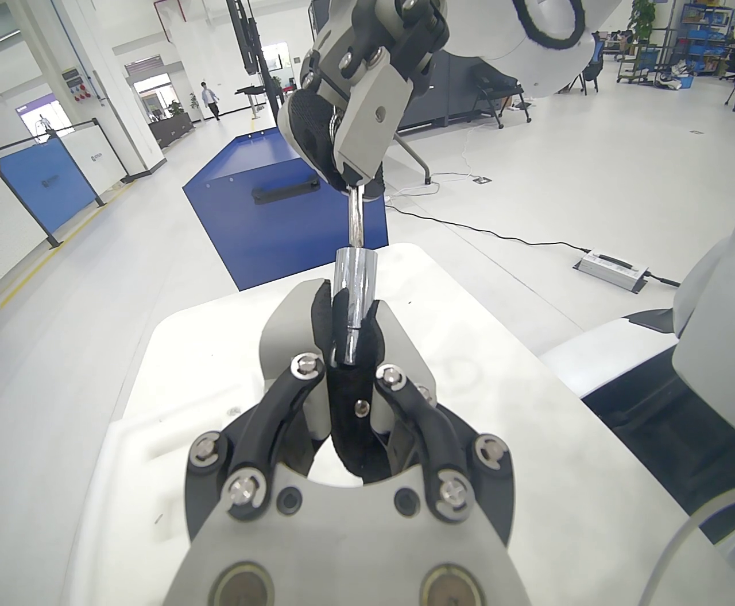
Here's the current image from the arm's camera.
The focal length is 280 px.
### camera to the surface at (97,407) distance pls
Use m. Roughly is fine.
1.2

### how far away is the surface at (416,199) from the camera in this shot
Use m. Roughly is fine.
2.3

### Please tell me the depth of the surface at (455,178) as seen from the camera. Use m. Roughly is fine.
2.5

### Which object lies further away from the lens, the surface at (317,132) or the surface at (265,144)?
surface at (265,144)

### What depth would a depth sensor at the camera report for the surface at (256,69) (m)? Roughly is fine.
2.1

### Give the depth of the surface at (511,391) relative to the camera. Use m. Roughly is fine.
0.3

